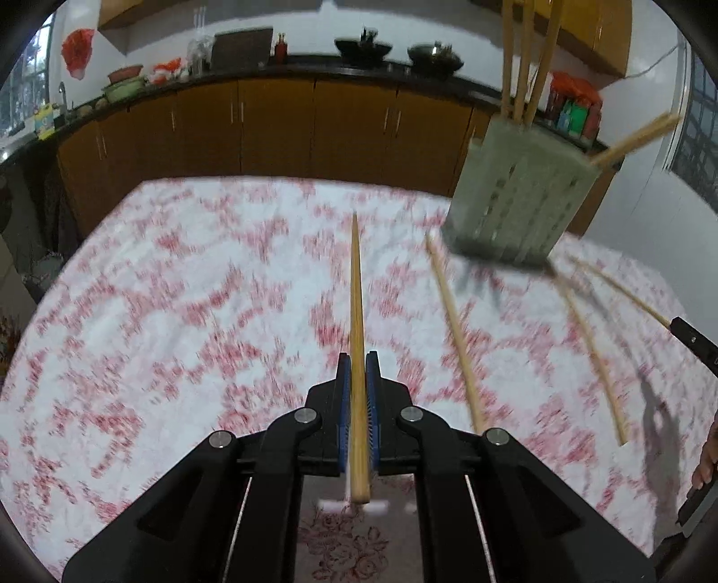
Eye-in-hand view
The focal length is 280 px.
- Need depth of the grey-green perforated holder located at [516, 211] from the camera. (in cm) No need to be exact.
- The photo places the grey-green perforated holder located at [516, 211] at a depth of 22 centimetres.
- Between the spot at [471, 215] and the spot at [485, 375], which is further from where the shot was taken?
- Between the spot at [471, 215] and the spot at [485, 375], the one that lies farther from the camera is the spot at [471, 215].
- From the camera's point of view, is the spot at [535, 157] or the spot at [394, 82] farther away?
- Of the spot at [394, 82] and the spot at [535, 157], the camera is farther from the spot at [394, 82].
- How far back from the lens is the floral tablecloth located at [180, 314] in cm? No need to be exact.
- By my estimate, the floral tablecloth located at [180, 314] is 17 centimetres from the camera.
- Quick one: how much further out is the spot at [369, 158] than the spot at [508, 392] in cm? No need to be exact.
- Measured from the camera, the spot at [369, 158] sits behind the spot at [508, 392] by 110 centimetres.
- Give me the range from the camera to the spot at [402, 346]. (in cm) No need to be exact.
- The distance from the camera to the spot at [402, 346] comes out to 19 centimetres.
